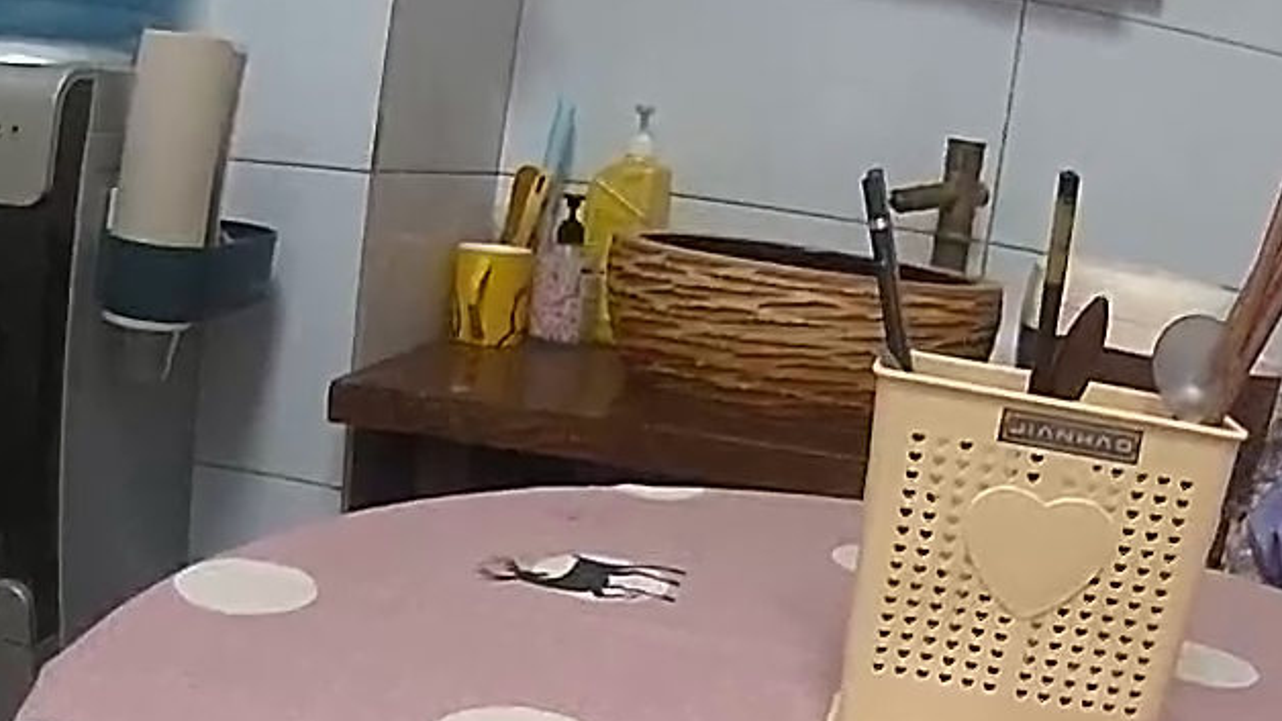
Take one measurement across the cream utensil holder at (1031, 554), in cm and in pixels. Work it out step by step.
Physical span ≈ 13.0 cm
Opposite edges: (862, 548), (1190, 607)
Apparent span = √((1190 - 862)² + (607 - 548)²) = 333 px
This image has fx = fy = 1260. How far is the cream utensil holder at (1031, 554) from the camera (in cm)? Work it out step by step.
Depth = focal length × physical span / apparent span = 1260 × 13.0 / 333 = 49.2 cm
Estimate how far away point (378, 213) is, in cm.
111.0
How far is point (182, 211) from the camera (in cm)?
88.6
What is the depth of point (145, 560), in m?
1.078
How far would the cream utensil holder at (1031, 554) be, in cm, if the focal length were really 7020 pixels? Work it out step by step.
Depth = focal length × physical span / apparent span = 7020 × 13.0 / 333 = 274.1 cm
